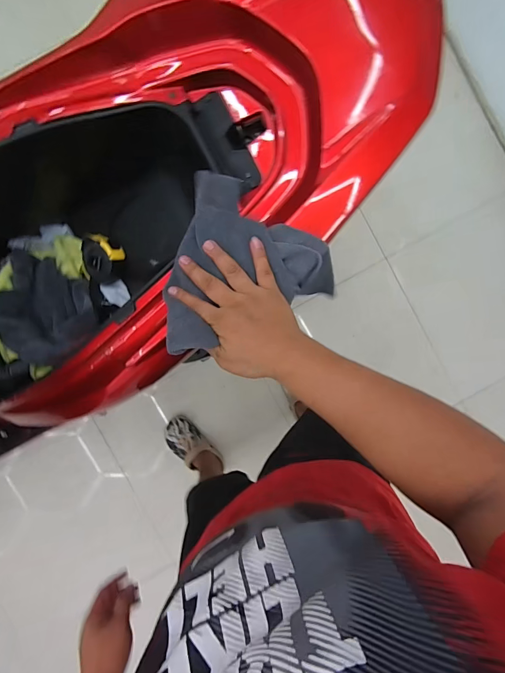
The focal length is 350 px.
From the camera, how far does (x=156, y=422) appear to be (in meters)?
1.202

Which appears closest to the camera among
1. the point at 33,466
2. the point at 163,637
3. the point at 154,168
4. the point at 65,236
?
the point at 163,637

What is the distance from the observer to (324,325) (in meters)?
1.300

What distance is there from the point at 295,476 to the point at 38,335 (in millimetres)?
481

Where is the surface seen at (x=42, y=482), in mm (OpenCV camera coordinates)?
(-724, 502, 1191)

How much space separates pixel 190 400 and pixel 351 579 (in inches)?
42.03

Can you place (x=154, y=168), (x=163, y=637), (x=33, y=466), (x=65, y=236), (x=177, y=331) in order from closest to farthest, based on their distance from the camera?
(x=163, y=637), (x=177, y=331), (x=154, y=168), (x=65, y=236), (x=33, y=466)

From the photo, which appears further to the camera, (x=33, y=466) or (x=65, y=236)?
(x=33, y=466)

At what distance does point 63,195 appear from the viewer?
650 millimetres

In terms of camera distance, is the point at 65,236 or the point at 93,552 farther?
the point at 93,552

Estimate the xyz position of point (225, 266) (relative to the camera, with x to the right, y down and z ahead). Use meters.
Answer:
(-0.030, -0.079, 0.393)

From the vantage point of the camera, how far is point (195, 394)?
1.235m

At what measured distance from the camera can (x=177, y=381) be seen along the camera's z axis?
4.002 ft

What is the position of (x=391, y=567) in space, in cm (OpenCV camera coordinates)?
(7.9, 13.1, 20.3)

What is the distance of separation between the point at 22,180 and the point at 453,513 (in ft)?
2.636

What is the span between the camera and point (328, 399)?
347mm

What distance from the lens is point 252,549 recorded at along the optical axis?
0.285 m

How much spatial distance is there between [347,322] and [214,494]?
756 millimetres

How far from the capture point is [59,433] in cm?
118.9

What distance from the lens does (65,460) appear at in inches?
47.15

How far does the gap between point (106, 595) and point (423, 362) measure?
111.7cm

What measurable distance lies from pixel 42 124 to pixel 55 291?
0.275 m

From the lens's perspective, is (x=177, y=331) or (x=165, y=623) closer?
(x=165, y=623)
